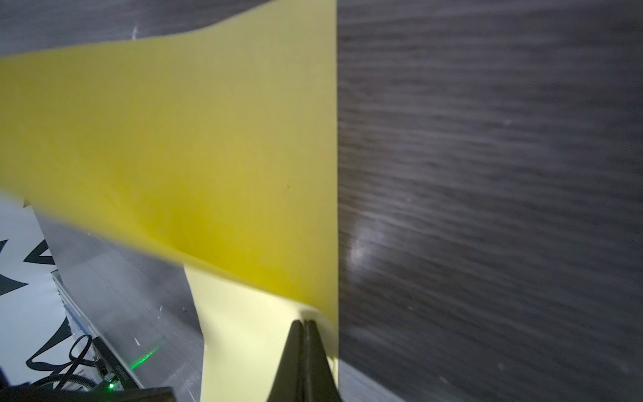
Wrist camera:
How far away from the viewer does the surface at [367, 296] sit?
7.6 cm

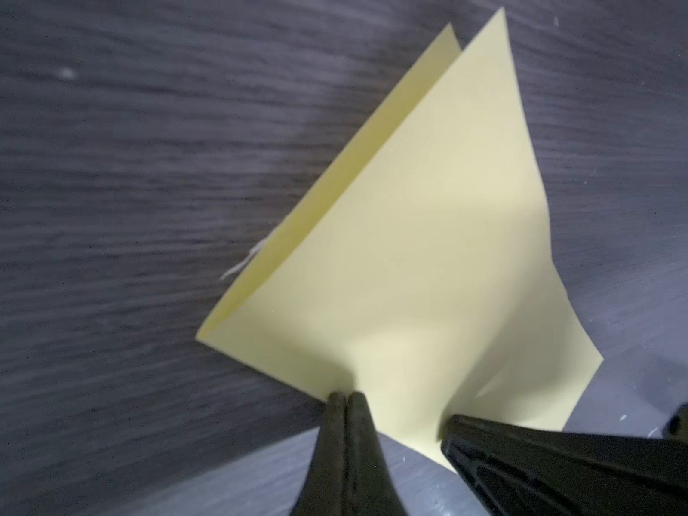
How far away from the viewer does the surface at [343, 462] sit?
6.8 cm

